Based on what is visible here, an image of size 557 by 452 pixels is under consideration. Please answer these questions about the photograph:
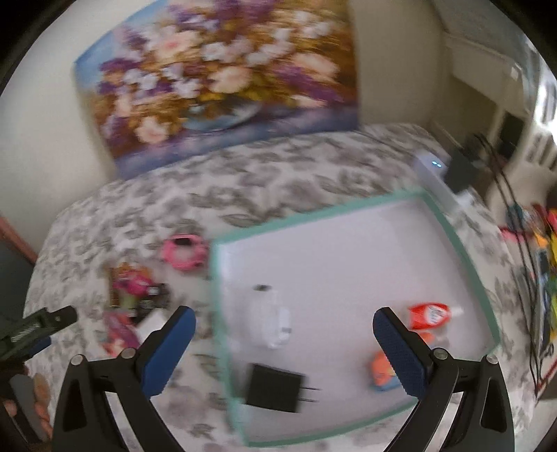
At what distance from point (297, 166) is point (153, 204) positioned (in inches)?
10.96

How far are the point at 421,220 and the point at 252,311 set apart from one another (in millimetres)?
247

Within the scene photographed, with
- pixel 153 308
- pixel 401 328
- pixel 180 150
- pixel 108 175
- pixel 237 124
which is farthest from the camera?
pixel 108 175

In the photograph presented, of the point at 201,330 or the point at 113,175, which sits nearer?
the point at 201,330

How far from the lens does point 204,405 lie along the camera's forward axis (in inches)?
6.80

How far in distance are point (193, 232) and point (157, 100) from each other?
304 mm

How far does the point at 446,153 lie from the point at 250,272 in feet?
1.517

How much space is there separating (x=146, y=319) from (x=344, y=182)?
32.5 centimetres

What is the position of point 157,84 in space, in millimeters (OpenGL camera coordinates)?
(-249, 320, -280)

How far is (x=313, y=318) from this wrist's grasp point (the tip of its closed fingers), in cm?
9.5

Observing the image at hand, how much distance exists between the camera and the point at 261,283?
0.783ft

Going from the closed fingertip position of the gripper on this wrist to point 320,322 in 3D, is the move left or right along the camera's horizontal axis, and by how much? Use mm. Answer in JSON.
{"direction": "right", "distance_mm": 37}

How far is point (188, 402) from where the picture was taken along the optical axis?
0.175 metres

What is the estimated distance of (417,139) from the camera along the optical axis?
0.357 m

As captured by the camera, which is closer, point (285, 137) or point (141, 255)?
point (141, 255)

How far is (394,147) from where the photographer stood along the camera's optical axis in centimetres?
34.5

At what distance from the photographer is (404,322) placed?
0.616 ft

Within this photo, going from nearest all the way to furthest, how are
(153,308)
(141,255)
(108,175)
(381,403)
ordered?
1. (381,403)
2. (153,308)
3. (141,255)
4. (108,175)

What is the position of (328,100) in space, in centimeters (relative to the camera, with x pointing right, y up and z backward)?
(8.9, 28.1, -34.0)

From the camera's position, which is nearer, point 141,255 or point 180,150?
point 141,255

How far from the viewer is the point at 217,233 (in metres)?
0.289

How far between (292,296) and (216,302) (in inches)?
3.21

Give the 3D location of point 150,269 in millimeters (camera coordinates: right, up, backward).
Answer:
(-196, -37, -274)

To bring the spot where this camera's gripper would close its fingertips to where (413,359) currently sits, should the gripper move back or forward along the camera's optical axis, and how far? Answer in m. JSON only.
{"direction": "back", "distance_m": 0.068}

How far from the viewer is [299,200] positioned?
0.985 ft

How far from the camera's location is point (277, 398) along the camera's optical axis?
149mm

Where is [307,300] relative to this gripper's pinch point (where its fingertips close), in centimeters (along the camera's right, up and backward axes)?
(2.5, -2.3, -9.2)
